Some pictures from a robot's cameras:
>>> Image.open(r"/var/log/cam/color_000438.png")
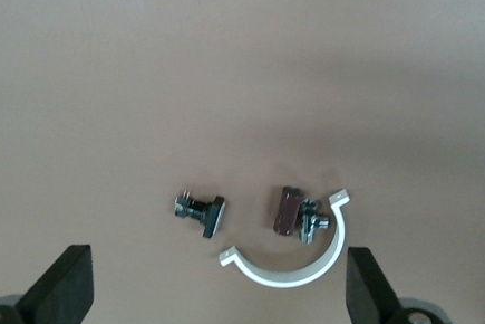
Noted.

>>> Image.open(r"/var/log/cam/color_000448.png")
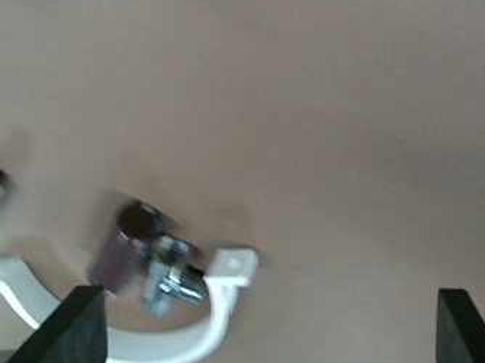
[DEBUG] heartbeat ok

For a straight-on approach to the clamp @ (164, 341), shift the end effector 0.09 m to the left and 0.13 m down.
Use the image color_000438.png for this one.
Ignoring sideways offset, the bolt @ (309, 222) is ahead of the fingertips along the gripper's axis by 0.41 m.
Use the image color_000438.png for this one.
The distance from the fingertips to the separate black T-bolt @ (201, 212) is 0.43 m.
